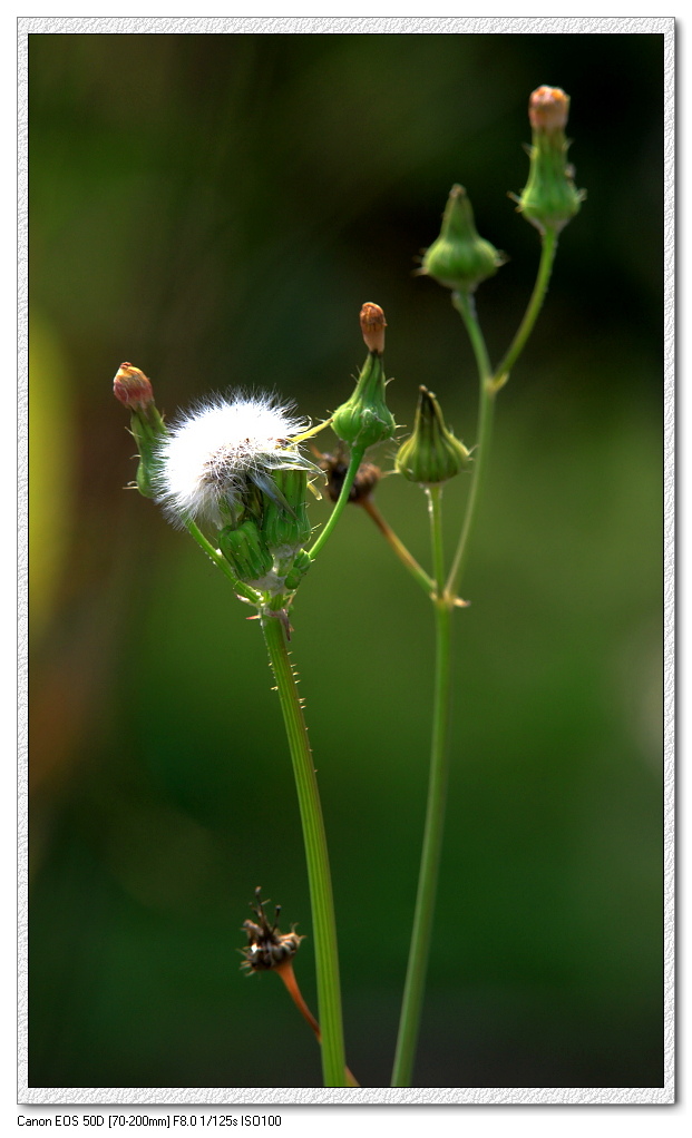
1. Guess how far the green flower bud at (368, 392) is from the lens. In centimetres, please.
~23.0 centimetres
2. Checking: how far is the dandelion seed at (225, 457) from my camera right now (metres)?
~0.226 metres
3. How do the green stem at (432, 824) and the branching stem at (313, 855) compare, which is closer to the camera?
the branching stem
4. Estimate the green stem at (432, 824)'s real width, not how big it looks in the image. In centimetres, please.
~0.3 centimetres
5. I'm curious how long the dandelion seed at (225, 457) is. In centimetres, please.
~2.7 centimetres
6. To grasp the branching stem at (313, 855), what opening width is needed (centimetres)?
~0.4 centimetres
